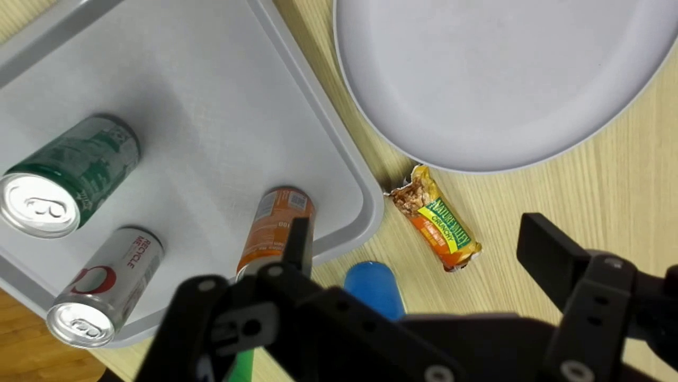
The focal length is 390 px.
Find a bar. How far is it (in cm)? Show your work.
Position in the image: (439, 226)
Opposite edges: (419, 232), (451, 208)
Apparent span = sqrt((451 - 419)^2 + (232 - 208)^2) = 40 px
Physical span: about 3.8 cm
Depth = focal length * physical span / apparent span = 390 * 3.8 / 40 = 37.0 cm
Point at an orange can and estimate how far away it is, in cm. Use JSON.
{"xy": [276, 226], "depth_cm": 31.9}
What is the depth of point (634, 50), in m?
0.31
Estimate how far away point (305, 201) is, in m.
0.37
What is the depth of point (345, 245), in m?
0.40
